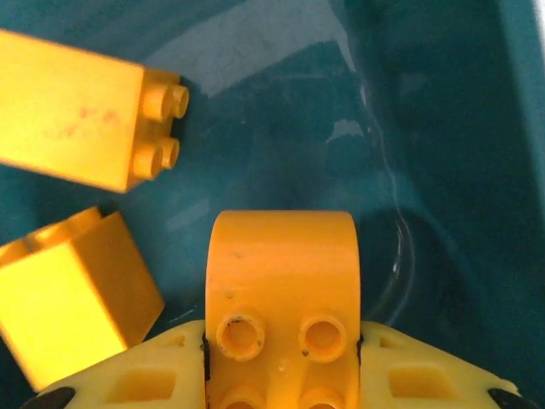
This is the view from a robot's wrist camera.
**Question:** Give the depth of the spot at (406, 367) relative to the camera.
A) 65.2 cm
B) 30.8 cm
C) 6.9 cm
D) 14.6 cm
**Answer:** C) 6.9 cm

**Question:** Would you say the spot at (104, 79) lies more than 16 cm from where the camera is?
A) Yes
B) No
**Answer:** B) No

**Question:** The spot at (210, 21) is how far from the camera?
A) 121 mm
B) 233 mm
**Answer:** A) 121 mm

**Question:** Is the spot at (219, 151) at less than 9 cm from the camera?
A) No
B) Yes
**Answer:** A) No

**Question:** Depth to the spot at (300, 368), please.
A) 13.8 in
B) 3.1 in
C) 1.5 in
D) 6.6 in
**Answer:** B) 3.1 in

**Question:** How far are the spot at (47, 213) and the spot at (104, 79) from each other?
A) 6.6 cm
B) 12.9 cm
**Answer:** A) 6.6 cm

